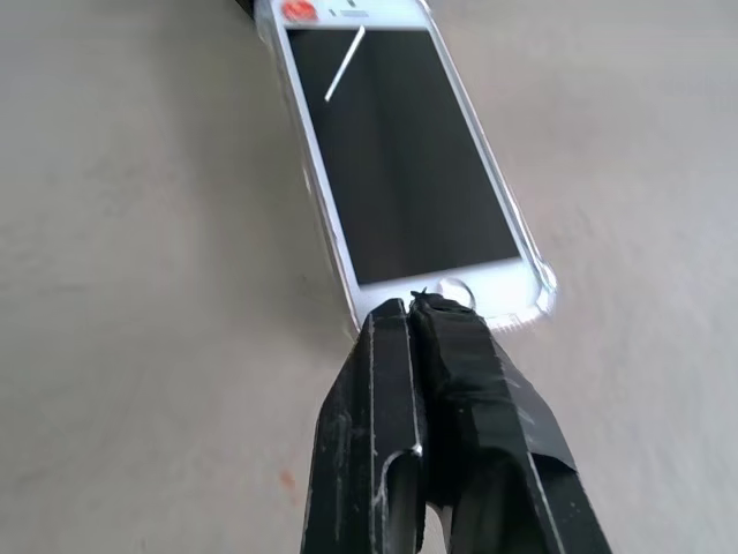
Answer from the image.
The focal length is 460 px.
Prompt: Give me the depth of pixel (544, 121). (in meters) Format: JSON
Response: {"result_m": 0.166}

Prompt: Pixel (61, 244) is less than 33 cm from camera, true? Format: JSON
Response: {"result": true}

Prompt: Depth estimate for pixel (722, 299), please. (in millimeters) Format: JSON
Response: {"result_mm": 145}

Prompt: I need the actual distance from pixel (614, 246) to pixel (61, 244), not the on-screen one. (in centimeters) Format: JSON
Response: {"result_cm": 17.1}

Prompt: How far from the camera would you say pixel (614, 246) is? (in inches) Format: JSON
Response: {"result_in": 5.8}

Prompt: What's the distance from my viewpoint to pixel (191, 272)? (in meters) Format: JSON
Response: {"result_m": 0.132}

